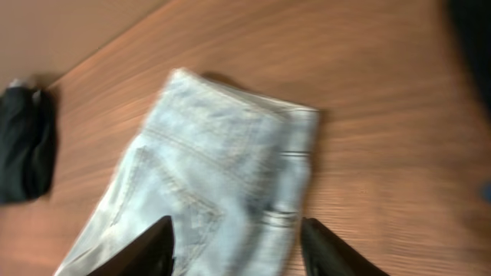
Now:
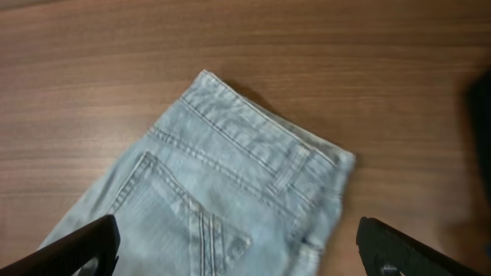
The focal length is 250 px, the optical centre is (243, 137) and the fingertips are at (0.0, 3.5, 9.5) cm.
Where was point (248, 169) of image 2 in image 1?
[211, 144]
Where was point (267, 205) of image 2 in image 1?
[229, 175]
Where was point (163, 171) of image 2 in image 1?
[152, 161]
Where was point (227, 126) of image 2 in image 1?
[191, 111]
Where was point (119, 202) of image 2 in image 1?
[125, 193]
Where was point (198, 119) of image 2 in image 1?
[171, 110]
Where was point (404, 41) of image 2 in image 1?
out of view
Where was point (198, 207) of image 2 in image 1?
[177, 188]
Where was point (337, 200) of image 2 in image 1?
[296, 159]
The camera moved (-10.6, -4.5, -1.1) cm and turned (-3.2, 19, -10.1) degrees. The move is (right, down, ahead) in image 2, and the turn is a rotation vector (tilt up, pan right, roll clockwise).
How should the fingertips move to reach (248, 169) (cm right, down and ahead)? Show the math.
Same point in image 1: (211, 144)
Lens distortion: small
Without the rotation = (211, 144) rotated by (3.2, -19, 10.1) degrees = (120, 116)
Shift in x = 120 - 248 = -128 px
Pixels from centre = 120 - 243 = -123 px
Depth = (focal length * move right - pixels from centre * move ahead) / shift = (250 * (-10.6) - (-123) * (-1.1)) / (-128) = (-2650 - 135.3) / (-128) = -2785.3 / (-128) = 21.8 cm
Right of the camera = (x - centre x) * depth / focal length = (248 - 243) * 21.8 / 250 = 0.4 cm
Down from the camera = (y - centre y) * depth / focal length = (169 - 137) * 21.8 / 250 = 2.8 cm
From the fingertips = (right, down, depth) - fingertips = (0.4, 2.8, 21.8) - (0.0, 3.5, 9.5) = (0.4, -0.7, 12.3) cm
Between the fingers? no
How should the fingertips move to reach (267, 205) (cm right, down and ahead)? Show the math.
Same point in image 1: (229, 175)
Lens distortion: small
Without the rotation = (229, 175) rotated by (3.2, -19, 10.1) degrees = (136, 152)
Shift in x = 136 - 267 = -131 px
Pixels from centre = 136 - 243 = -107 px
Depth = (focal length * move right - pixels from centre * move ahead) / shift = (250 * (-10.6) - (-107) * (-1.1)) / (-131) = (-2650 - 117.7) / (-131) = -2767.7 / (-131) = 21.1 cm
Right of the camera = (x - centre x) * depth / focal length = (267 - 243) * 21.1 / 250 = 2.0 cm
Down from the camera = (y - centre y) * depth / focal length = (205 - 137) * 21.1 / 250 = 5.7 cm
From the fingertips = (right, down, depth) - fingertips = (2.0, 5.7, 21.1) - (0.0, 3.5, 9.5) = (2.0, 2.2, 11.6) cm
Between the fingers? no
